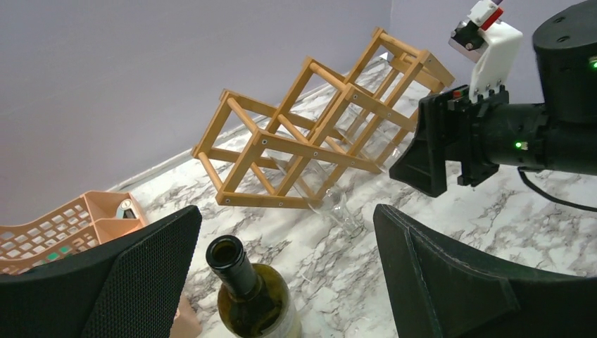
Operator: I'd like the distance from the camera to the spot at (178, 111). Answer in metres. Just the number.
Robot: 0.676
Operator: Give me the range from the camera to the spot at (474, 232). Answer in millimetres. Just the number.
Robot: 532
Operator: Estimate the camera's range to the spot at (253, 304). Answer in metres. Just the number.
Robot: 0.284
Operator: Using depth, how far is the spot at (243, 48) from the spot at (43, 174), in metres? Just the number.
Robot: 0.478
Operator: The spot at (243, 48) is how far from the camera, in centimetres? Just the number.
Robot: 67.4
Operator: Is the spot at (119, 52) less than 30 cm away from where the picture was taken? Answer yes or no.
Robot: no
